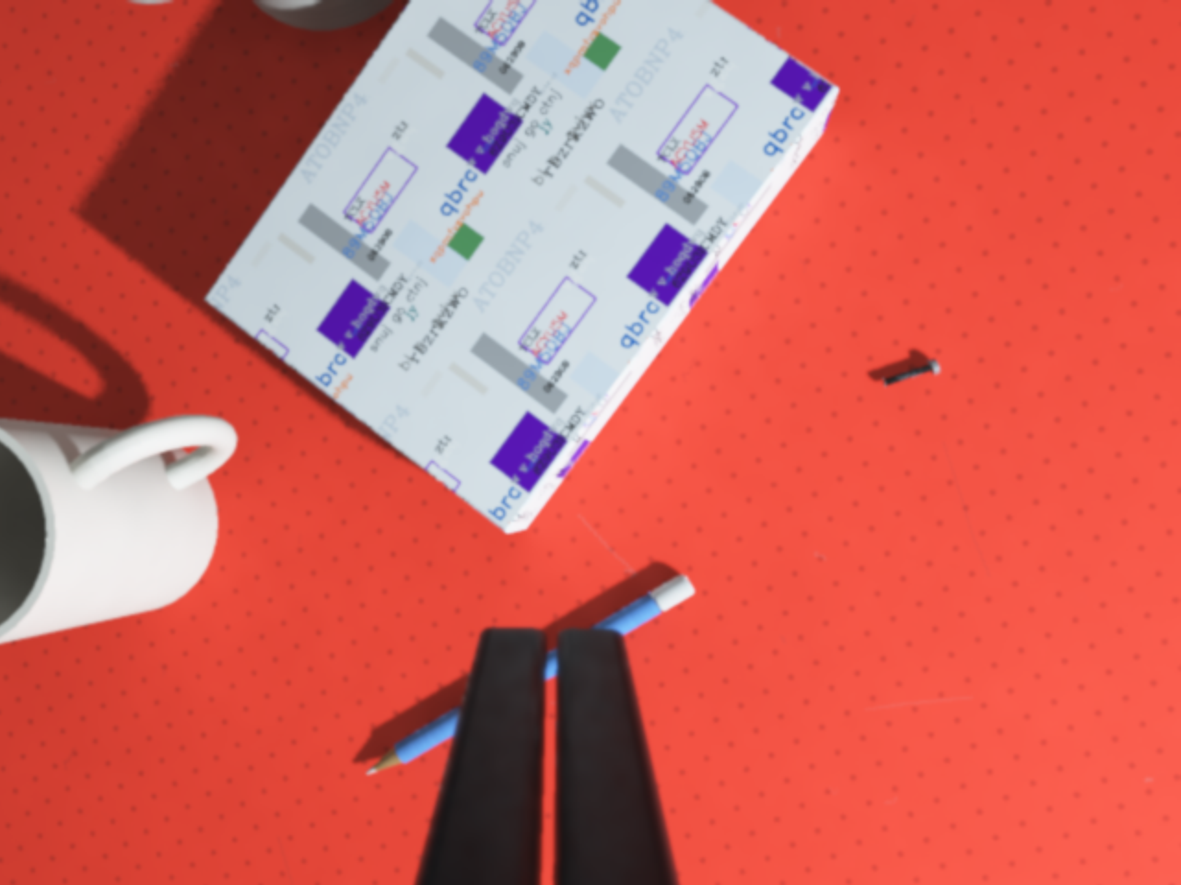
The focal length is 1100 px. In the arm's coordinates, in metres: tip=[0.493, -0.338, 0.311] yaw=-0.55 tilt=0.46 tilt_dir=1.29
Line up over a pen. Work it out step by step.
Pen: pixel (618, 620)
Spot straight below the gripper: (660, 538)
Offset right in the image ≈ -0.014 m
Offset up in the image ≈ -0.030 m
Image right, in the arm's axes = (cos(yaw), sin(yaw)) = (cos(-0.55), sin(-0.55)) = (0.853, -0.523)
Image up, in the arm's axes = (-sin(yaw), cos(yaw)) = (0.523, 0.853)
Move = offset right × image right + offset up × image up = -0.014 × (0.853, -0.523) + (-0.030) × (0.523, 0.853) = (-0.028, -0.018) m
New position = tip + move = (0.493, -0.338) + (-0.028, -0.018) = (0.465, -0.356) m
Distance to move = √((-0.028)² + (-0.018)²) = 0.033 m
Lined up before moving (within 0.02 m)? 0.033 ≥ 0.02, so no
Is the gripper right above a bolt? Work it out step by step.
Bolt: pixel (912, 373)
Spot straight below the gripper: (660, 538)
Offset right in the image ≈ 0.086 m
Offset up in the image ≈ 0.059 m
Image right, in the arm's axes = (cos(yaw), sin(yaw)) = (cos(-0.55), sin(-0.55)) = (0.853, -0.523)
Image up, in the arm's axes = (-sin(yaw), cos(yaw)) = (0.523, 0.853)
Move = offset right × image right + offset up × image up = 0.086 × (0.853, -0.523) + 0.059 × (0.523, 0.853) = (0.104, 0.005) m
New position = tip + move = (0.493, -0.338) + (0.104, 0.005) = (0.597, -0.333) m
Distance to move = √(0.104² + 0.005²) = 0.104 m
Lined up (within 0.02 m)? 0.104 ≥ 0.02, so no
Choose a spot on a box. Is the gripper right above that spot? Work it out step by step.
Box: pixel (518, 224)
Spot straight below the gripper: (660, 538)
Offset right in the image ≈ -0.047 m
Offset up in the image ≈ 0.105 m
Image right, in the arm's axes = (cos(yaw), sin(yaw)) = (cos(-0.55), sin(-0.55)) = (0.853, -0.523)
Image up, in the arm's axes = (-sin(yaw), cos(yaw)) = (0.523, 0.853)
Move = offset right × image right + offset up × image up = -0.047 × (0.853, -0.523) + 0.105 × (0.523, 0.853) = (0.015, 0.114) m
New position = tip + move = (0.493, -0.338) + (0.015, 0.114) = (0.508, -0.224) m
Distance to move = √(0.015² + 0.114²) = 0.115 m
Lined up (within 0.02 m)? 0.115 ≥ 0.02, so no
